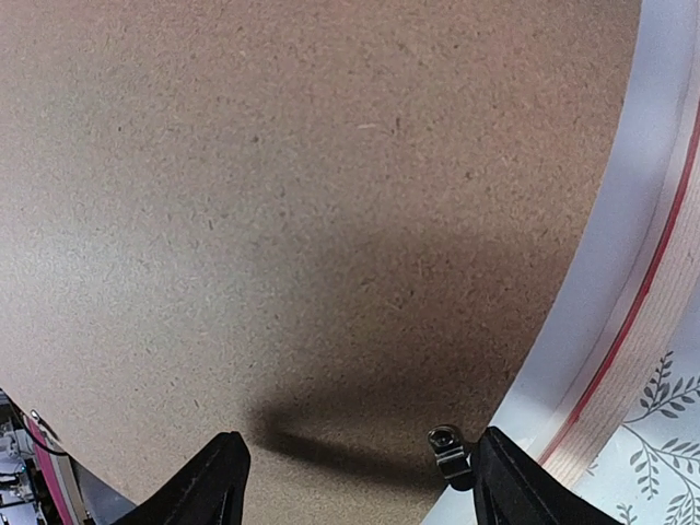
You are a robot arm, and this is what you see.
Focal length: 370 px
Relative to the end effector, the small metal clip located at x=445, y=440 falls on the right.
